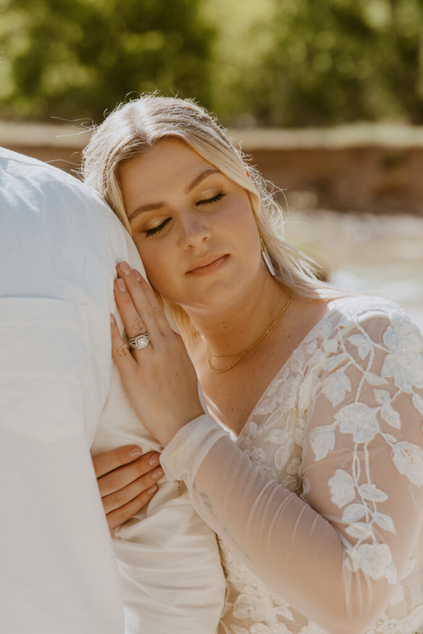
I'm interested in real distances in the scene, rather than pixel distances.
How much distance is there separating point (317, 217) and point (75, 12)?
10643 millimetres

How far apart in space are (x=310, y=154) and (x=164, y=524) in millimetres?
19719

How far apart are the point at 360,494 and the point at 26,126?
21.5 metres

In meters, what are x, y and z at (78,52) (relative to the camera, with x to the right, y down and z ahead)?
(-4.35, -8.65, 22.67)

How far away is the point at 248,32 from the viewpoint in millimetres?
25469

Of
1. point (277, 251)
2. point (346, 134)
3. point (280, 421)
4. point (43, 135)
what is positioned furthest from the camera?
point (346, 134)

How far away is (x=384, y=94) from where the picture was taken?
26562mm

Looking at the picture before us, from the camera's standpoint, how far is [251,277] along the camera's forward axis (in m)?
2.03

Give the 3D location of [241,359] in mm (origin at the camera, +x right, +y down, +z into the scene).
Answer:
(96, 134, 2193)

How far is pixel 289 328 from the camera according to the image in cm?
202

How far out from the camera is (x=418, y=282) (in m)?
11.5

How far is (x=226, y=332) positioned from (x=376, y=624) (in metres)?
0.96

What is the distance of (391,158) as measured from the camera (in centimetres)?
1981

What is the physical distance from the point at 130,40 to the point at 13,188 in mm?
22977

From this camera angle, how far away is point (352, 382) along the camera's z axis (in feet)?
4.99

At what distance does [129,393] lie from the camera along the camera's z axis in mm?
1540

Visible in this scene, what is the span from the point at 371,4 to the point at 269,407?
1030 inches

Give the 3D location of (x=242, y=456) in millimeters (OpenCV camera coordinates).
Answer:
(67, 304, 1510)

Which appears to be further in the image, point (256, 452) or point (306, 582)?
point (256, 452)

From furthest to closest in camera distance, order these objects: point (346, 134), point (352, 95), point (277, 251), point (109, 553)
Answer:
1. point (352, 95)
2. point (346, 134)
3. point (277, 251)
4. point (109, 553)

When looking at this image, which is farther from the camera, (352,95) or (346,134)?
(352,95)

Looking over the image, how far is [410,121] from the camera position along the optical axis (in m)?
26.3

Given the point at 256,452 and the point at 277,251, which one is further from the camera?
the point at 277,251
